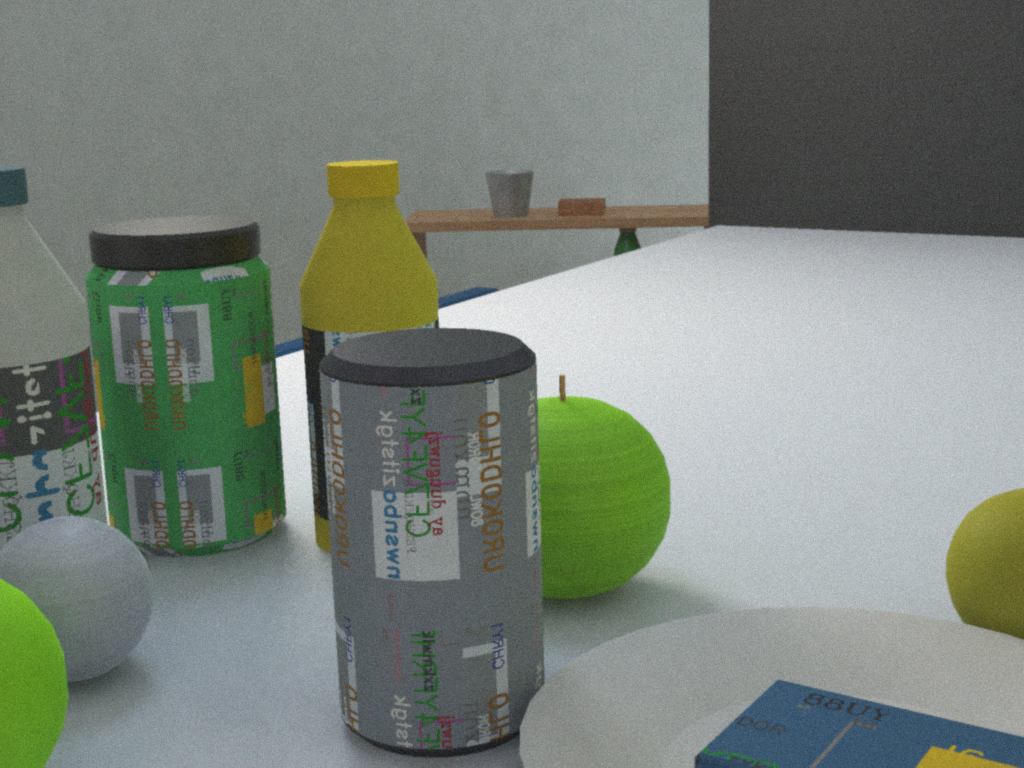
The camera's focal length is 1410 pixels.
point-to-point distance the jar near [186, 383]–the can near [434, 536]: 215 mm
width across the can near [434, 536]: 64 mm
the ball near [83, 589] depth from viewpoint: 464 mm
the can near [434, 536] estimated length: 132 mm
the can near [434, 536] camera depth: 409 mm
